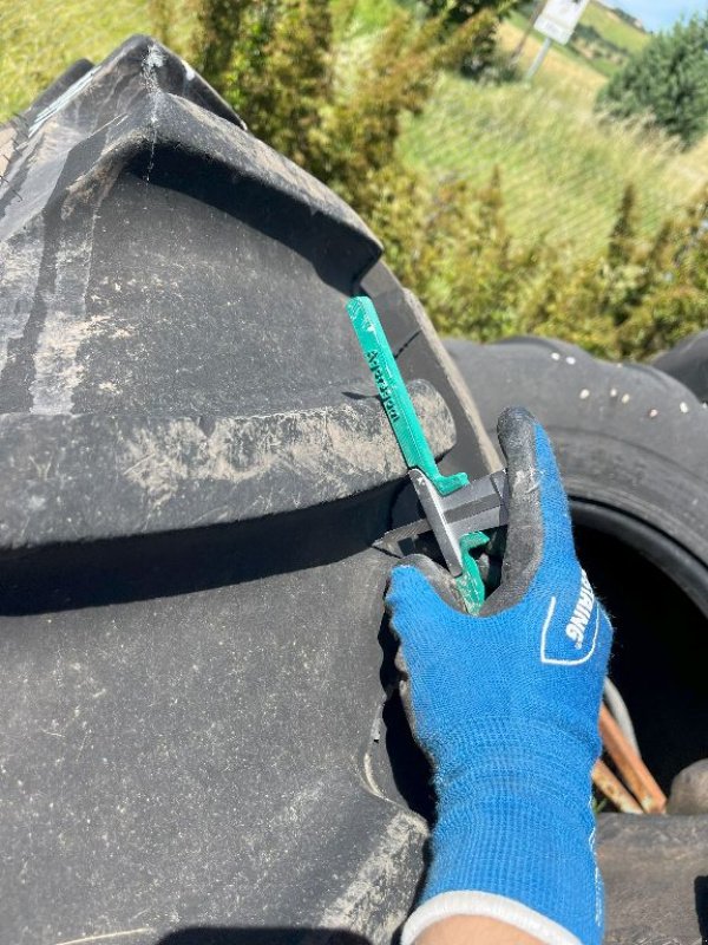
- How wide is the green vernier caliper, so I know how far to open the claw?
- I'd say 64 mm.
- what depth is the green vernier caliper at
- Around 573 mm.
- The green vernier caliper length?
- Somewhere around 155 mm.
